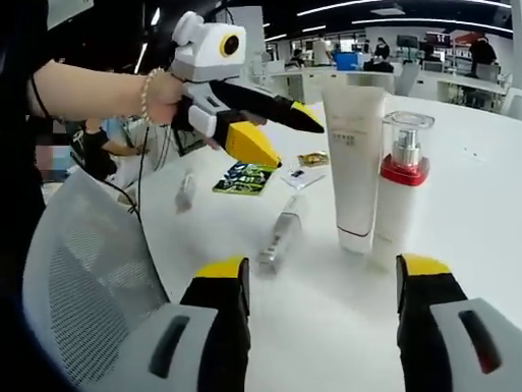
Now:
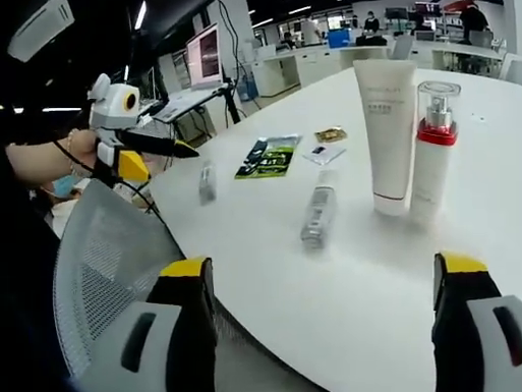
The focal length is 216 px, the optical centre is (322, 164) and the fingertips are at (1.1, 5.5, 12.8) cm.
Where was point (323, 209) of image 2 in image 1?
[282, 236]
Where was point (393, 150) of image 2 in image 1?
[356, 183]
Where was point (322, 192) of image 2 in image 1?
[285, 218]
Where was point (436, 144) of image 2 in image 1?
[398, 182]
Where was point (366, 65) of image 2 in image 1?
[335, 91]
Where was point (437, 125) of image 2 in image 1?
[402, 162]
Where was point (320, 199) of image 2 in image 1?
[281, 225]
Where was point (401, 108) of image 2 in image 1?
[364, 140]
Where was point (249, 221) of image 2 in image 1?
[215, 236]
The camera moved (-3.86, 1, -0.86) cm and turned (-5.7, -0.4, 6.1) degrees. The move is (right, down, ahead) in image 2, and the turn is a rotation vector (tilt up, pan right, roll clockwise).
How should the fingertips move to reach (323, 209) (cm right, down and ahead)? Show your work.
In image 1: (282, 236)
Lens distortion: small
Without the rotation = (282, 236) rotated by (5.7, 0.4, -6.1) degrees = (291, 216)
Parallax in x = 291 - 323 = -32 px
Pixels from centre = 291 - 322 = -31 px
Depth = (focal length · move right - pixels from centre · move ahead) / parallax = (216 · (-3.86) - (-31) · (-0.86)) / (-32) = (-833.76 - 26.66) / (-32) = -860.42 / (-32) = 26.9 cm
Right of the camera = (x - centre x) · depth / focal length = (323 - 322) · 26.9 / 216 = 0.1 cm
Down from the camera = (y - centre y) · depth / focal length = (209 - 164) · 26.9 / 216 = 5.6 cm
Offset = (right, down, depth) - fingertips = (0.1, 5.6, 26.9) - (1.1, 5.5, 12.8) = (-1.0, 0.1, 14.1) cm
Is that point where the fingertips would close? no
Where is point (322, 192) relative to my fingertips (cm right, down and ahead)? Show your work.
In image 1: (285, 218)
Lens distortion: small
Without the rotation = (285, 218) rotated by (5.7, 0.4, -6.1) degrees = (292, 199)
Parallax in x = 292 - 322 = -30 px
Pixels from centre = 292 - 322 = -30 px
Depth = (focal length · move right - pixels from centre · move ahead) / parallax = (216 · (-3.86) - (-30) · (-0.86)) / (-30) = (-833.76 - 25.8) / (-30) = -859.56 / (-30) = 28.7 cm
Right of the camera = (x - centre x) · depth / focal length = (322 - 322) · 28.7 / 216 = 0.0 cm
Down from the camera = (y - centre y) · depth / focal length = (192 - 164) · 28.7 / 216 = 3.7 cm
Offset = (right, down, depth) - fingertips = (0.0, 3.7, 28.7) - (1.1, 5.5, 12.8) = (-1.1, -1.8, 15.9) cm
Is that point where the fingertips would close? no
